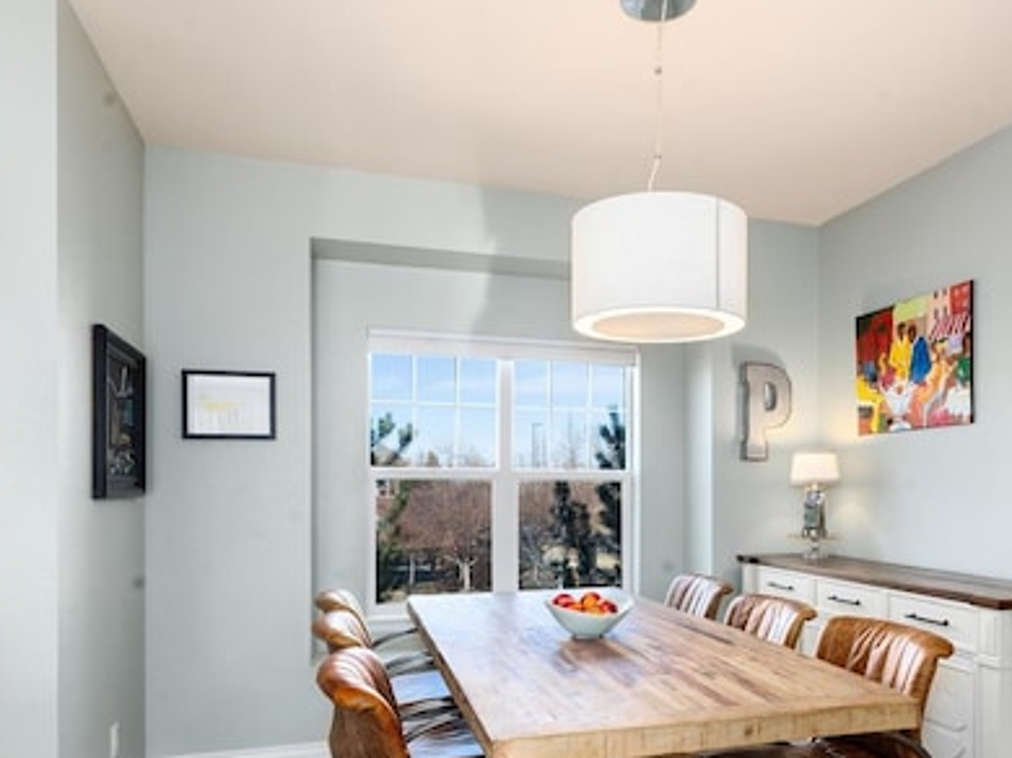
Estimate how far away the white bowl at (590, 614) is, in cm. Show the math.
Edge pixels: (546, 605), (633, 605)
True size ~ 28.4 cm
Size in the image = 633 - 546 = 87 px
Focal length ~ 810 px
Depth = focal length * true size / size in the image = 810 * 28.4 / 87 = 264.4 cm
